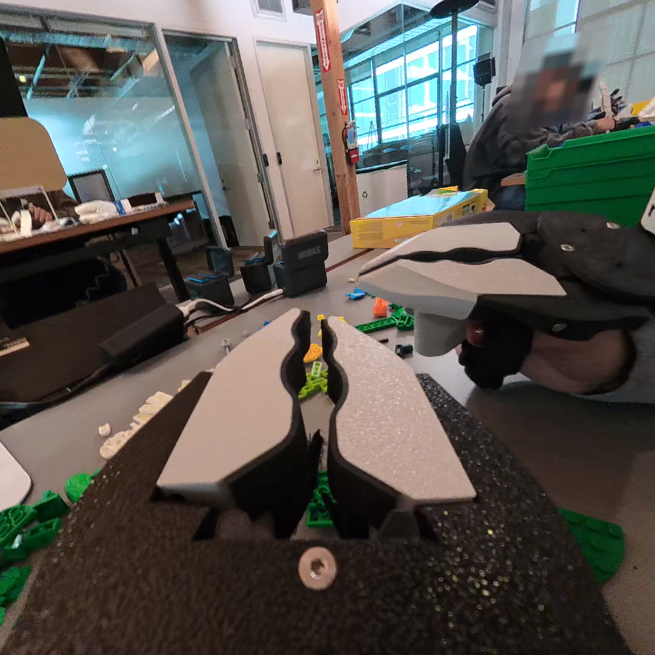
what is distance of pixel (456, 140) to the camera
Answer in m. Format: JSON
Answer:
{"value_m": 2.16}
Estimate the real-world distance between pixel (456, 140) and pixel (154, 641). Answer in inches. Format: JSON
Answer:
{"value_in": 102}
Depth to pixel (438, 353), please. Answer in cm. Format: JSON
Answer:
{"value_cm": 19}
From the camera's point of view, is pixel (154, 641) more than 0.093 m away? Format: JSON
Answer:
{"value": false}
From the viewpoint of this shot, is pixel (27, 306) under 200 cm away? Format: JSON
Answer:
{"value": true}
